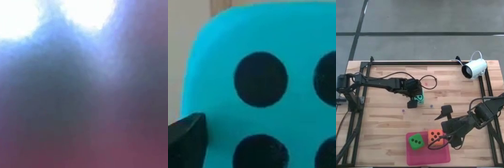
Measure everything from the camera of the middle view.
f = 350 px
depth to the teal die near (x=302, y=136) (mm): 106
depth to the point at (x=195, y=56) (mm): 118
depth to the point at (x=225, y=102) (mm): 112
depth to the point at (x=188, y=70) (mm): 118
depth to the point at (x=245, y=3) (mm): 195
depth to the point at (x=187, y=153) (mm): 93
